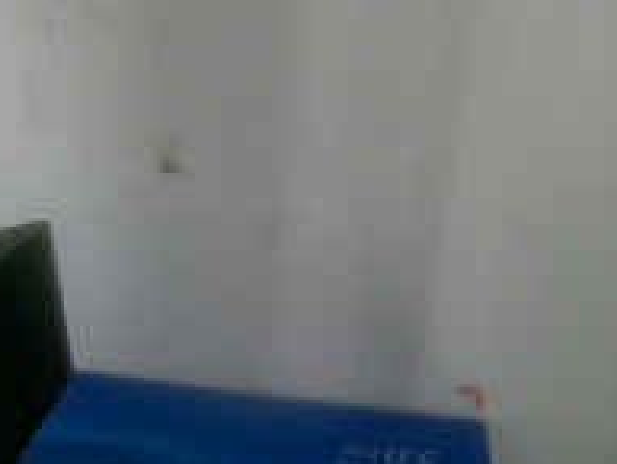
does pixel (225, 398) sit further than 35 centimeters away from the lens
No
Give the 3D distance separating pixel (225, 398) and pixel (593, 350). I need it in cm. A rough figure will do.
13 centimeters
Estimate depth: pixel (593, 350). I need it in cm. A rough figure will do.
24 centimeters
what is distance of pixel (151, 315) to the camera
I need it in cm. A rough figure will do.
26 centimeters
